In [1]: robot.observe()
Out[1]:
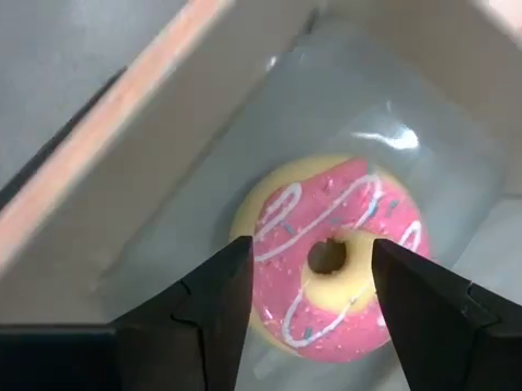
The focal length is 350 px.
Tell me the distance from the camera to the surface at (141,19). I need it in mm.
It's about 190 millimetres away.
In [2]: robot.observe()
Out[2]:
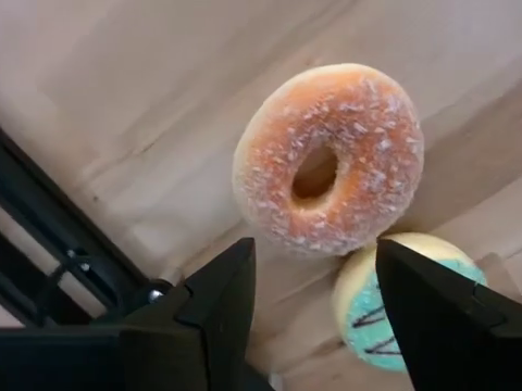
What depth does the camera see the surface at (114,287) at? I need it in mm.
226 millimetres or so.
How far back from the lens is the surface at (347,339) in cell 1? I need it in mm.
Approximately 127 millimetres.
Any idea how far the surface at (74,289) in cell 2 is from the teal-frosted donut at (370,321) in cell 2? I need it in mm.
Somewhere around 190 millimetres.
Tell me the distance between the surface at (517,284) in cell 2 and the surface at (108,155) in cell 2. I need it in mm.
It comes to 261 millimetres.
